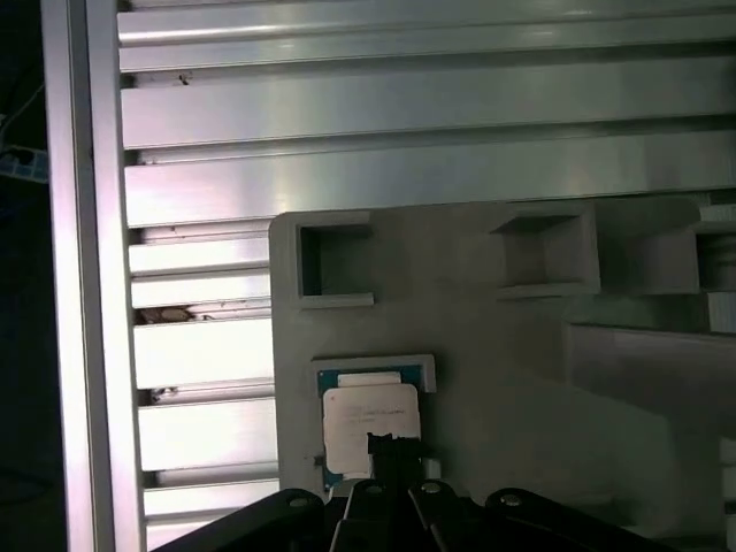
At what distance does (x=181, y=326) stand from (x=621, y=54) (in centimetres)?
26.8

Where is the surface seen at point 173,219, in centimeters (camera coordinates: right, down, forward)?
(-9.7, -3.1, 22.6)

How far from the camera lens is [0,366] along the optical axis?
1.009 m

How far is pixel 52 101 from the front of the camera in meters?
0.225

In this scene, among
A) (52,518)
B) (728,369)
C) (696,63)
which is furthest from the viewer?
(52,518)

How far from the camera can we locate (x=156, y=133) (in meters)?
0.227

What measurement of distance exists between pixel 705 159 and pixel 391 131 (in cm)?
16.6

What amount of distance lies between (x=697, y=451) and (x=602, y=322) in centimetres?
8.1

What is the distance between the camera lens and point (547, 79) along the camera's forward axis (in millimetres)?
235

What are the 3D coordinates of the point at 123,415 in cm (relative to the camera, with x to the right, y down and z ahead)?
(-12.0, 6.6, 22.1)

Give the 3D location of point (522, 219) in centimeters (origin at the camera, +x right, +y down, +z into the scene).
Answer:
(6.6, -2.7, 19.3)

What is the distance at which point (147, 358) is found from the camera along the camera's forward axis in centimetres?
22.2

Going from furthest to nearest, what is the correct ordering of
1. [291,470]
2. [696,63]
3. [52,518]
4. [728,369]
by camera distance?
[52,518], [696,63], [291,470], [728,369]

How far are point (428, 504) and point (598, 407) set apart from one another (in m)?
0.153

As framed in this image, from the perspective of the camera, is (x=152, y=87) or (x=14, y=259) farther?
(x=14, y=259)

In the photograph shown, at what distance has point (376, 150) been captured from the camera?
0.760 ft

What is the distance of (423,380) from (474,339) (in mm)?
34

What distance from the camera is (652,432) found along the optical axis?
224 mm

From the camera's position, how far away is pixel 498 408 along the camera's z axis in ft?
0.726

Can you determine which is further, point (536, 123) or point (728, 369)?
point (536, 123)

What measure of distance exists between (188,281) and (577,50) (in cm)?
23.4

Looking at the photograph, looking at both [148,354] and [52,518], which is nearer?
[148,354]

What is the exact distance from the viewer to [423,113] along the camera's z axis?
23.2 centimetres
